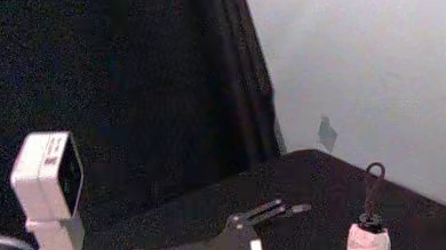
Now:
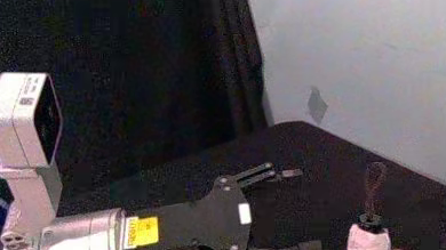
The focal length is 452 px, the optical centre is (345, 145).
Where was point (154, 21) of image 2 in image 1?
[167, 59]
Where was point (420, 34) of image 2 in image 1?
[421, 65]
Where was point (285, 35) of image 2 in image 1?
[292, 68]
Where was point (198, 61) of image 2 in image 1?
[209, 95]
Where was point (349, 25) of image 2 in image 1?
[353, 57]
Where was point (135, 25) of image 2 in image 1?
[148, 65]
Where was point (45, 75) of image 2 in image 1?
[66, 135]
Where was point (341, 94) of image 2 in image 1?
[348, 123]
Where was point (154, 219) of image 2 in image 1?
out of view
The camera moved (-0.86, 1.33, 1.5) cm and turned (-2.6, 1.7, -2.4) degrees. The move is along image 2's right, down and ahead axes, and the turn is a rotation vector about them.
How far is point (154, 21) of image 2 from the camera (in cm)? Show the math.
Match in image 1: (167, 59)
Lens distortion: small
Corrected for the turn = (167, 59) rotated by (2.6, -1.7, 2.4) degrees = (154, 28)
Shift in y = 28 - 21 = 7 px, too small to triangulate
Depth by eye: about 84.5 cm
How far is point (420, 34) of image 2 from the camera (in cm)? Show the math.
Match in image 1: (421, 65)
Lens distortion: small
Corrected for the turn = (421, 65) rotated by (2.6, -1.7, 2.4) degrees = (412, 47)
Shift in y = 47 - 34 = 13 px
Pixels from centre = 47 - 145 = -98 px
Depth = (focal length * move down - pixels from centre * move ahead) / shift = (452 * 1.33 - (-98) * 1.5) / 13 = (601.16 - (-147)) / 13 = 748.16 / 13 = 57.6 cm
